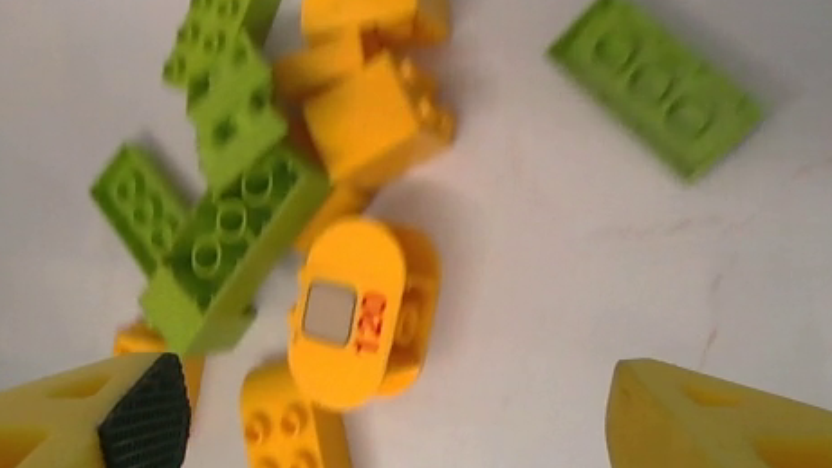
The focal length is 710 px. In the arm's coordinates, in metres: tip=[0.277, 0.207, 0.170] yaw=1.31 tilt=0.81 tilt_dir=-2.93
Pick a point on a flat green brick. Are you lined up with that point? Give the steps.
Flat green brick: pixel (654, 82)
Where the gripper would land if lowered vertically: (598, 342)
Gap right in the picture ≈ 0.024 m
Gap up in the picture ≈ 0.081 m
Picture right, in the arm's axes = (cos(yaw), sin(yaw)) = (cos(1.31), sin(1.31)) = (0.258, 0.966)
Picture up, in the arm's axes = (-sin(yaw), cos(yaw)) = (-0.966, 0.258)
Move = gap right × picture right + gap up × picture up = 0.024 × (0.258, 0.966) + 0.081 × (-0.966, 0.258) = (-0.072, 0.044) m
Target = tip + move = (0.277, 0.207) + (-0.072, 0.044) = (0.205, 0.251) m
Length of the move = √((-0.072)² + 0.044²) = 0.084 m
Lined up (within 0.02 m)? 0.084 ≥ 0.02, so no
